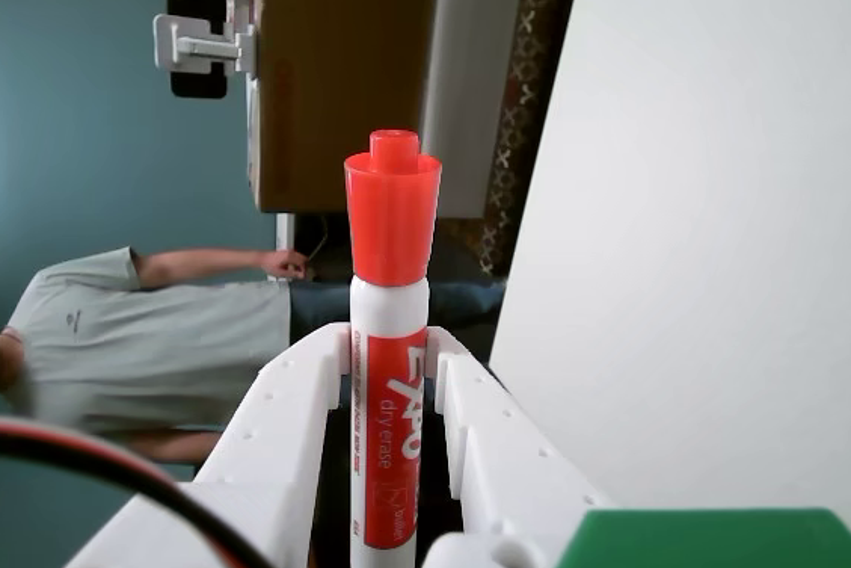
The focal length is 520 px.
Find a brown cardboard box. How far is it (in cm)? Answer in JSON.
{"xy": [344, 15], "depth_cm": 66.7}
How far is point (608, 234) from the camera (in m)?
0.350
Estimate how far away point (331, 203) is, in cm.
77.5
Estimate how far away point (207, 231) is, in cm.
251.1
